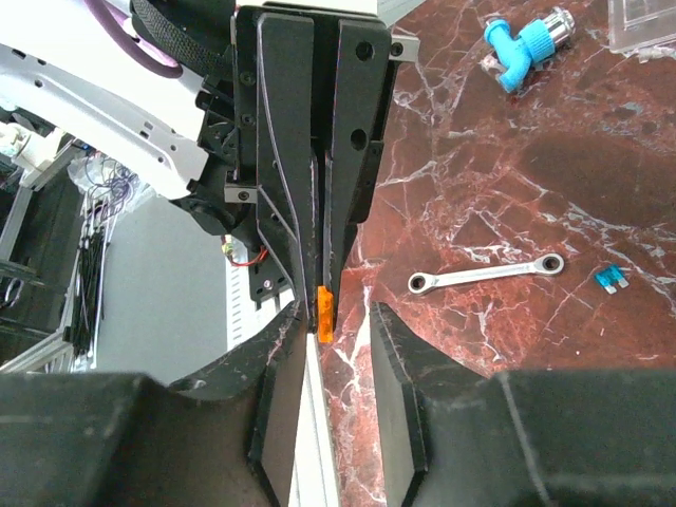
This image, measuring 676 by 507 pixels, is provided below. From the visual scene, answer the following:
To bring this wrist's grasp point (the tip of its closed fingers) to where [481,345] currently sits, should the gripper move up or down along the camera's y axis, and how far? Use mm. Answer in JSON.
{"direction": "down", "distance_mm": 58}

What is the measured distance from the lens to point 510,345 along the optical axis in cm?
33.8

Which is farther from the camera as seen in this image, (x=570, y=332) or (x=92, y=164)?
(x=92, y=164)

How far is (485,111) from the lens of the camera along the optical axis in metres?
0.452

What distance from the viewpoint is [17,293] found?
2833 mm

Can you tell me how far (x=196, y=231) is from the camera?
668mm

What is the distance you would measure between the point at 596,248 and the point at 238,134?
0.962ft

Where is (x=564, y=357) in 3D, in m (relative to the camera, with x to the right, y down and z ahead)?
(0.170, 0.077, 0.313)

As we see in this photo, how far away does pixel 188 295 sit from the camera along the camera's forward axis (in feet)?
2.005

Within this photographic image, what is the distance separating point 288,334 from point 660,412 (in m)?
0.084

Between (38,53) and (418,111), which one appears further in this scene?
(418,111)

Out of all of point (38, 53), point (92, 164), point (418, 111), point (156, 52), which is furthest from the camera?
point (92, 164)

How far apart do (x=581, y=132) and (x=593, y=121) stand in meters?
0.013

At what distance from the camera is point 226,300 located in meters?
0.555

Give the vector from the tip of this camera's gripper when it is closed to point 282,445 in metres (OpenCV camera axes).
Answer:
(-0.007, 0.022, -0.061)

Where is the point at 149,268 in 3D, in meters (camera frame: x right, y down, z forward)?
(-0.327, 0.021, 0.706)

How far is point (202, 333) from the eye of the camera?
558 millimetres

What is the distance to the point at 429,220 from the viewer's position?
0.435 m

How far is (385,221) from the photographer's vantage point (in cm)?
46.8

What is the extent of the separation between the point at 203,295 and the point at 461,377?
0.557 m

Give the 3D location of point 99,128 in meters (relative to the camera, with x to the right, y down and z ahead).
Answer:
(-0.211, -0.113, 0.360)

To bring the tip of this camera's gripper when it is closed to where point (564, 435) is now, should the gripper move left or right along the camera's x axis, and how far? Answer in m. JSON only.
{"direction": "right", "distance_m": 0.023}

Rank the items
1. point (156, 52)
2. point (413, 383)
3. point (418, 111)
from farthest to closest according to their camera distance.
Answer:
point (418, 111)
point (156, 52)
point (413, 383)

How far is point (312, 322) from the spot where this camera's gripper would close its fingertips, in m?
0.016

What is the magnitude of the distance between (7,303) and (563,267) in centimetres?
346.0

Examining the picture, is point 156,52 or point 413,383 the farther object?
point 156,52

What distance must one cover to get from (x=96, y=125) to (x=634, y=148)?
1.515ft
